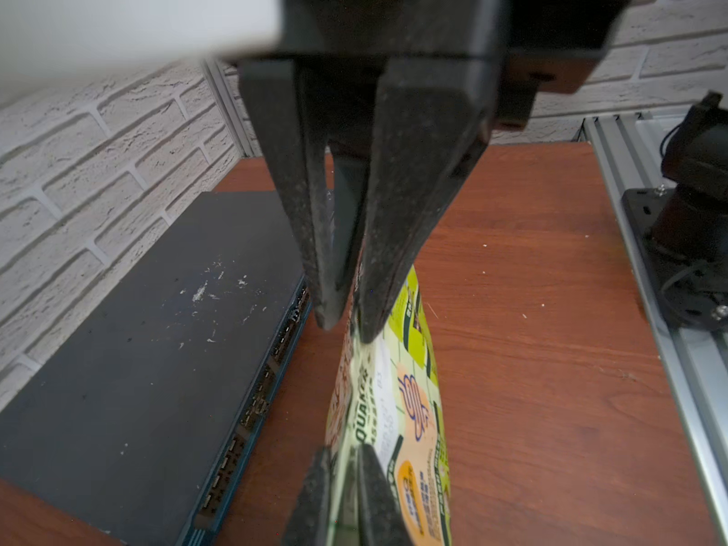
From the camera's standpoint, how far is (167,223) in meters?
0.58

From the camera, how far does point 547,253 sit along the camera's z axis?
0.39m

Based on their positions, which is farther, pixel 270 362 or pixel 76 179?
pixel 76 179

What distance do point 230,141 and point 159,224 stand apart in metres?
0.27

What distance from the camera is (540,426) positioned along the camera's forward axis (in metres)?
0.27

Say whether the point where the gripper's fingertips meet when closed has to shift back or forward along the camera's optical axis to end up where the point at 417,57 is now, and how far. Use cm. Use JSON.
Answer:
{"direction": "back", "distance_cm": 2.6}

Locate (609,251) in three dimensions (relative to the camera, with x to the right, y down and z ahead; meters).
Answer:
(0.287, -0.023, 0.378)

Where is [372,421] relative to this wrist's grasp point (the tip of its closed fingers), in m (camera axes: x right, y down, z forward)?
(0.008, -0.009, 0.003)

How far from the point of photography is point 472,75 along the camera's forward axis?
0.07 meters

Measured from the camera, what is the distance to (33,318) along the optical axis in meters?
0.40

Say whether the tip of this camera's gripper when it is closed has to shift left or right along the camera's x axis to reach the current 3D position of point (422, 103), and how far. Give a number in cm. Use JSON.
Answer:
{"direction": "right", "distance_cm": 1.9}

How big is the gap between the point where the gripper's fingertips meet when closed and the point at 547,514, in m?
0.23

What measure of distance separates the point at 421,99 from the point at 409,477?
0.364 feet

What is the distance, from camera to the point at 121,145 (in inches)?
19.55

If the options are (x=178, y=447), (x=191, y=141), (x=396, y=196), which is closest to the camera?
(x=396, y=196)

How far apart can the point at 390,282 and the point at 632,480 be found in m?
0.27

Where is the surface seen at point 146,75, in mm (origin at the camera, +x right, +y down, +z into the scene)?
(-385, -326, 527)

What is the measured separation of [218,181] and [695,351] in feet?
2.62

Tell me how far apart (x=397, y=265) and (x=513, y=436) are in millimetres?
242

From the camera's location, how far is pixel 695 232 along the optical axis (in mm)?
332

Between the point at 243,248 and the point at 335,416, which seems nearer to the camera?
the point at 335,416

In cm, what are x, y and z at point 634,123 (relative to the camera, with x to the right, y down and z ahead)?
(43.8, -22.7, 53.1)

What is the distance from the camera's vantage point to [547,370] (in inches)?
11.67

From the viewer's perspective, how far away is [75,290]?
447 millimetres

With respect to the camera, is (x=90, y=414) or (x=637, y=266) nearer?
(x=90, y=414)

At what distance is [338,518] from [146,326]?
38.2 centimetres

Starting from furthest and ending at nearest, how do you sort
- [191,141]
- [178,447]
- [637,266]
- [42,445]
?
1. [191,141]
2. [637,266]
3. [42,445]
4. [178,447]
